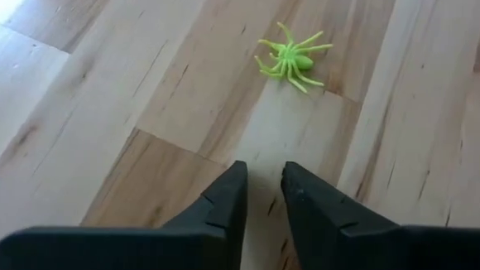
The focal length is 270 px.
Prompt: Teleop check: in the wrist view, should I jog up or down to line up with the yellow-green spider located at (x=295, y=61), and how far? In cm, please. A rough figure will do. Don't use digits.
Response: Up by four centimetres

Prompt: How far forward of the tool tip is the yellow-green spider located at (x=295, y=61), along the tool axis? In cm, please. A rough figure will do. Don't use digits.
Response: Three centimetres

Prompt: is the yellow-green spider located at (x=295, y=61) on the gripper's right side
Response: Yep

